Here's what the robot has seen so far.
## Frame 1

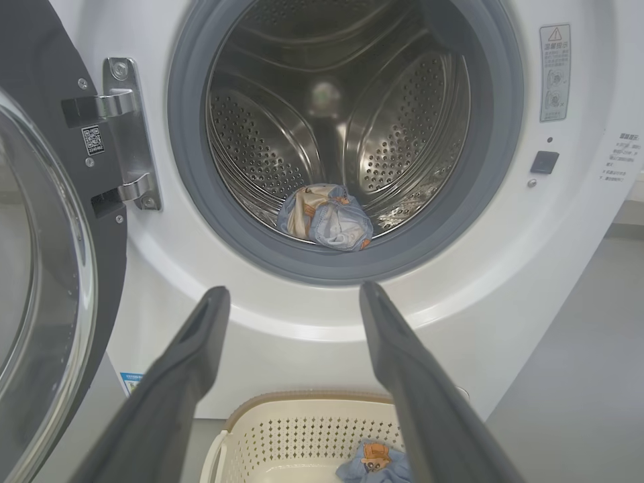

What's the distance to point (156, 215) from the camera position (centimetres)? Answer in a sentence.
Relative to the camera, point (156, 215) sits at a depth of 34.9 centimetres.

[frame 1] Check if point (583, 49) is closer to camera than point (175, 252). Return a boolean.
True

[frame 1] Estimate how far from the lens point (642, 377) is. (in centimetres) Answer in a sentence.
The camera's distance to point (642, 377) comes out to 69.7 centimetres.

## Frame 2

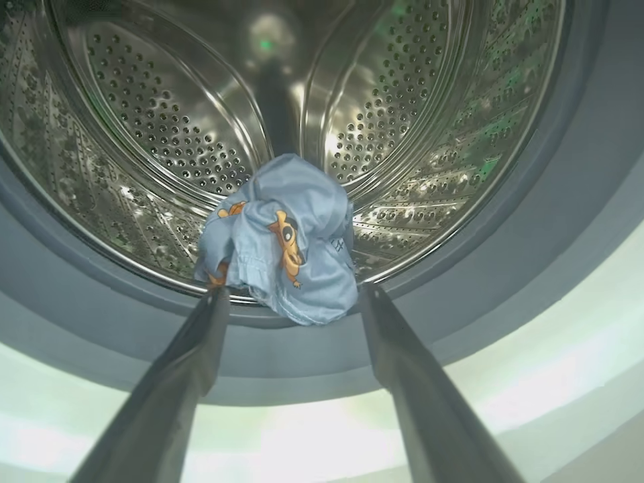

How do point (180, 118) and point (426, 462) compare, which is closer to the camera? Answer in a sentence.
Looking at point (180, 118) and point (426, 462), the camera sits closer to point (426, 462).

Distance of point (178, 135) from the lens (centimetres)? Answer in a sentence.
Point (178, 135) lies at roughly 45.6 centimetres from the camera.

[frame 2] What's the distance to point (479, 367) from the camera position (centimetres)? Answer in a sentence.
The depth at point (479, 367) is 21.2 centimetres.

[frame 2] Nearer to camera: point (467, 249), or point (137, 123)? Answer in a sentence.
Comparing point (467, 249) and point (137, 123), the smaller distance from the camera belongs to point (467, 249).

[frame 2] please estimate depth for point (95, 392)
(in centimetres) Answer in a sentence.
Looking through the camera, point (95, 392) is about 17.3 centimetres away.

